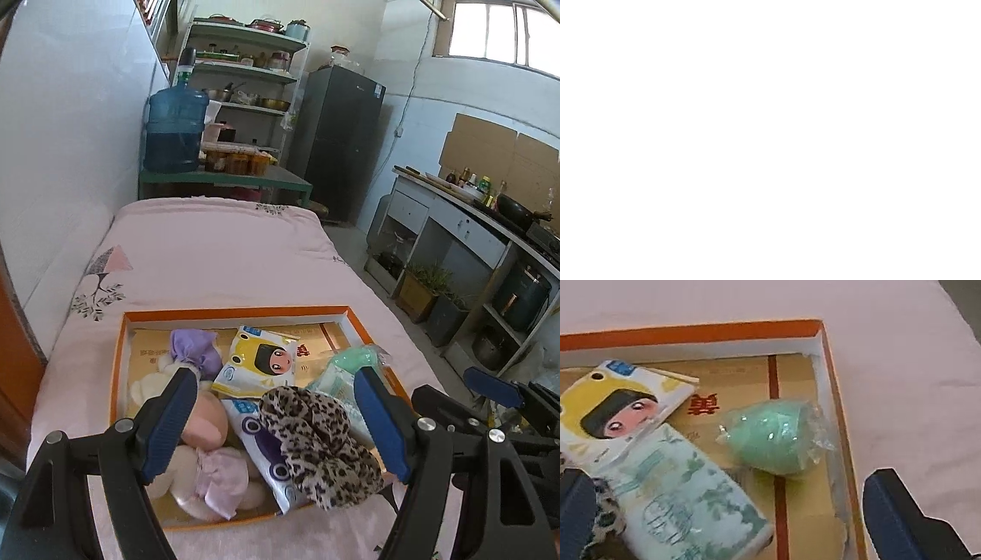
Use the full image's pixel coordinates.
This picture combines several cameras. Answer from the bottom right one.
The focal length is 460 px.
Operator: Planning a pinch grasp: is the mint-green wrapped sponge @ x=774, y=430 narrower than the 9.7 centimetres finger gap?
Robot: Yes
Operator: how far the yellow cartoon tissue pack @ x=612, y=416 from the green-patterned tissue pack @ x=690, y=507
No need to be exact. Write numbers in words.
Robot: Eleven centimetres
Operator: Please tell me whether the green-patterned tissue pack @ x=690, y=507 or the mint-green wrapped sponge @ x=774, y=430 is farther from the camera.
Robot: The mint-green wrapped sponge
